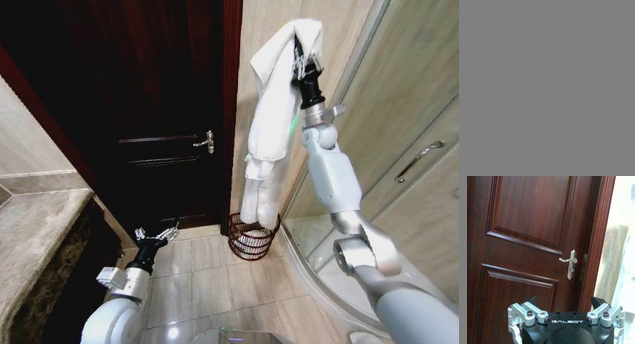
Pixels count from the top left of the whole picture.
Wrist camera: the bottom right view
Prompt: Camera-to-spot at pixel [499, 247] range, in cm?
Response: 66.1 cm.

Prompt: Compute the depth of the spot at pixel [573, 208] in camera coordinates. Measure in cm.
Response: 71.3 cm.

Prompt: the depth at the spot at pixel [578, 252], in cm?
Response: 74.2 cm.

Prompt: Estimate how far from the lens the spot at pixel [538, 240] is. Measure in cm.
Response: 69.7 cm.

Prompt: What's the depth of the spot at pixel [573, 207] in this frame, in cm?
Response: 71.2 cm.

